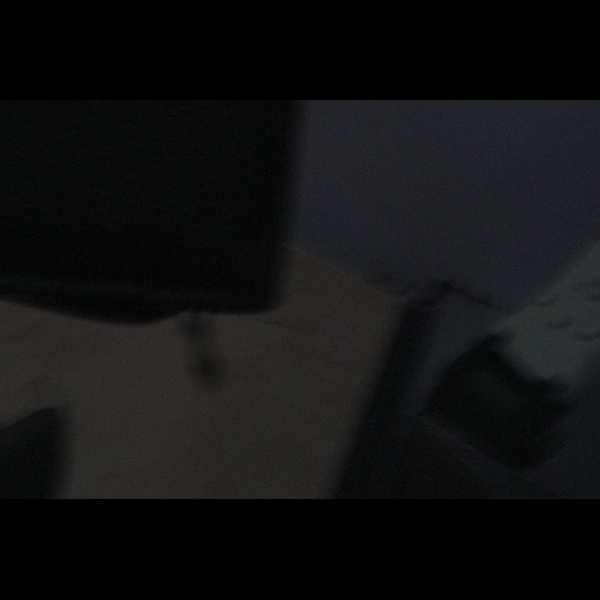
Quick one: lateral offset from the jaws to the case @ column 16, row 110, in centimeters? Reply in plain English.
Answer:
The left/right gap between the gripper fingers and the case @ column 16, row 110 measures 3.6 cm left.
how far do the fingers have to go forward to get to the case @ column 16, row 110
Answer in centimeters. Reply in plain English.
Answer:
The approach-axis offset between the TCP and the case @ column 16, row 110 is 2.1 cm.
